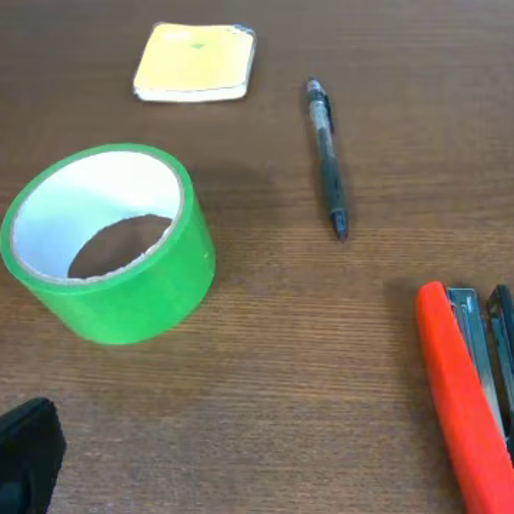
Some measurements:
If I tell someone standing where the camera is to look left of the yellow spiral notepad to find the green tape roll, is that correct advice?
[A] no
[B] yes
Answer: [B] yes
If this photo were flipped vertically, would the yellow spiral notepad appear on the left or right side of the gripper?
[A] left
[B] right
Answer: [A] left
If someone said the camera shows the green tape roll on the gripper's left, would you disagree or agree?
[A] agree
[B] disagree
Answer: [A] agree
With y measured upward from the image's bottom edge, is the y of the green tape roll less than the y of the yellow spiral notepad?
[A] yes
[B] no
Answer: [A] yes
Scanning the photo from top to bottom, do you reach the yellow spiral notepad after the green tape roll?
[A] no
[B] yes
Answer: [A] no
